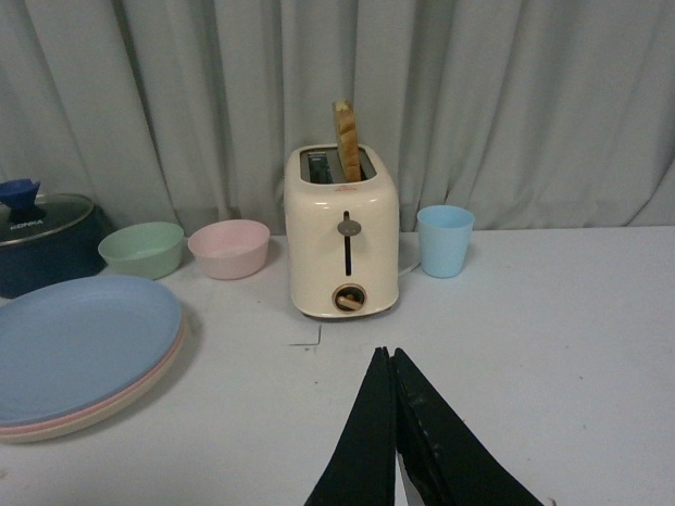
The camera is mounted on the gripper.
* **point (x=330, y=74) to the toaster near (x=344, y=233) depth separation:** 5.1 inches
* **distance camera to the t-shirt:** Not in frame
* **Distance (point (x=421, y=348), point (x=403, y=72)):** 13.9 inches
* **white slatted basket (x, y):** No white slatted basket visible
